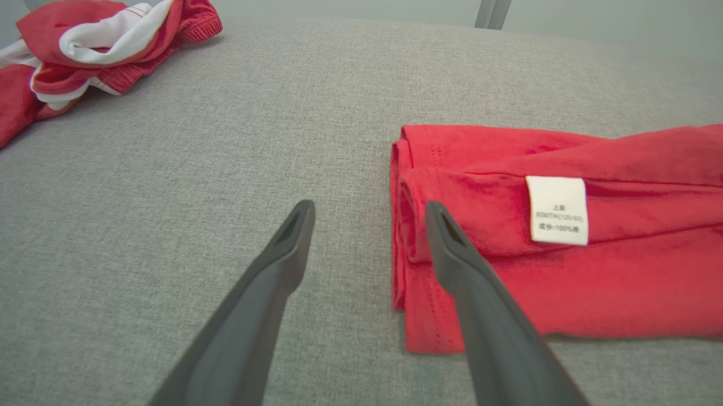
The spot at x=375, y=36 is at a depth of 0.29 m.
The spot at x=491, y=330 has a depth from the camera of 0.06 m.
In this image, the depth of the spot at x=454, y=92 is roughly 0.22 m.
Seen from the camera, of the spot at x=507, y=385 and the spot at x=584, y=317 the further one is the spot at x=584, y=317.
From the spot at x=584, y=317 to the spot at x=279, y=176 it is 0.16 m.
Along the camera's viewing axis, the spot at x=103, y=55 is 0.18 m out.
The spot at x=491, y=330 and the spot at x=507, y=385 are 0.01 m apart.
